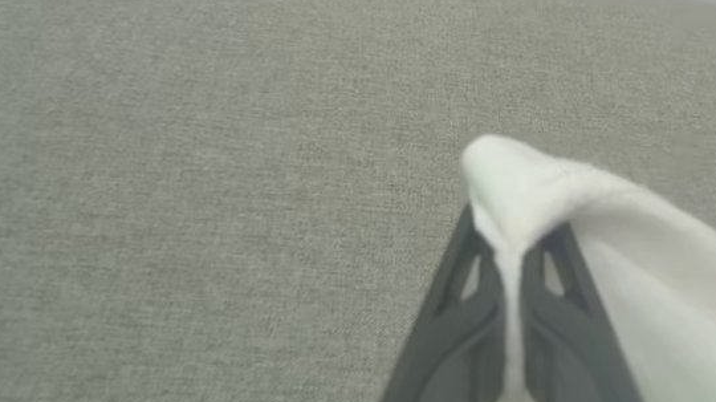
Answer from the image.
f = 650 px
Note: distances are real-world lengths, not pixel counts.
Work out how far point (521, 52) is from point (585, 13).
Answer:
6.5cm
Say the depth of point (379, 100).
Answer:
26.8cm
How far back from the lens is point (684, 19)?
Answer:
33.5cm
Camera-to-point (521, 52) range?
Answer:
29.8cm
Please identify which of point (289, 52) and point (139, 333) is nearest the camera.
Answer:
point (139, 333)
Distance of point (379, 100) relative to point (405, 43)?
Answer:
4.7cm
How far away from the viewer does point (585, 13) sit?
Answer:
33.3cm
From where this photo was taken, how far away is point (405, 43)?
Answer:
30.1cm
